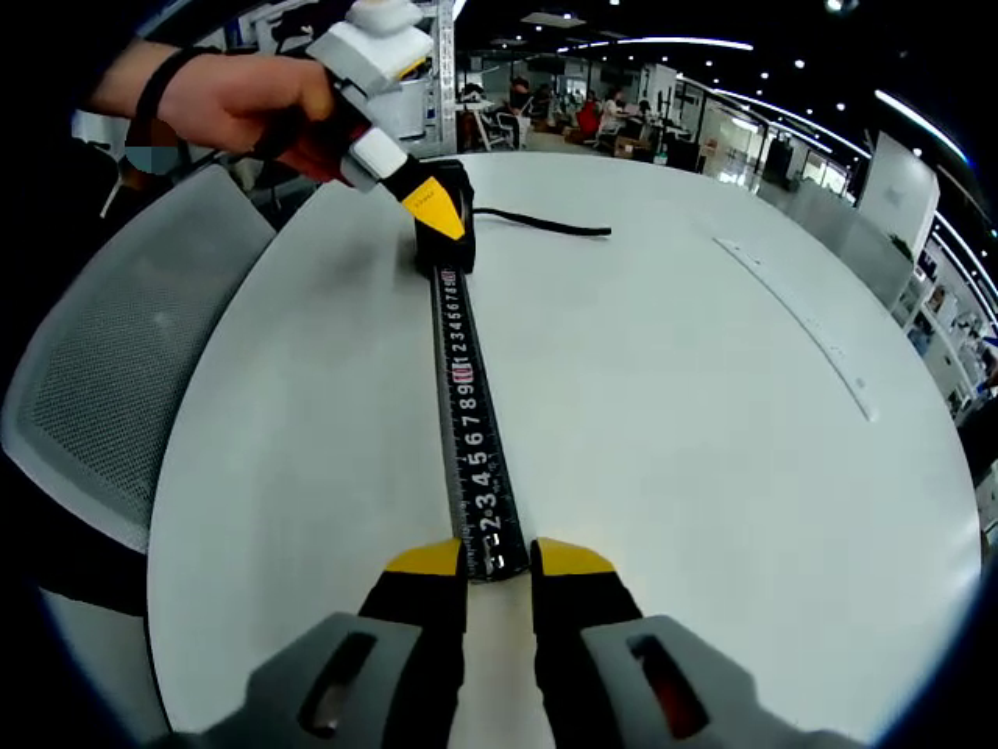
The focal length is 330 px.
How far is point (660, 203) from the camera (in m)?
0.412
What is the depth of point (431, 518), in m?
0.135
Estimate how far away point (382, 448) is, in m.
0.156
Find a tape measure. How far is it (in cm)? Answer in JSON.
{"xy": [484, 506], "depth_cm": 11.9}
